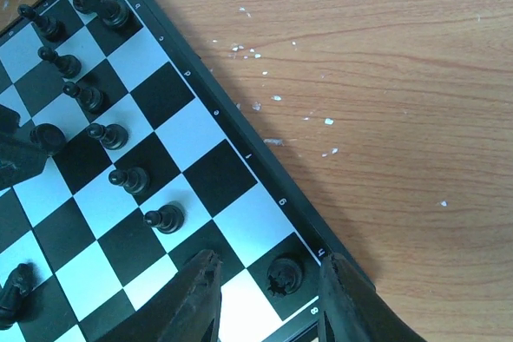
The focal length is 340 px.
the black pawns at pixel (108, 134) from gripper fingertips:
138 millimeters.
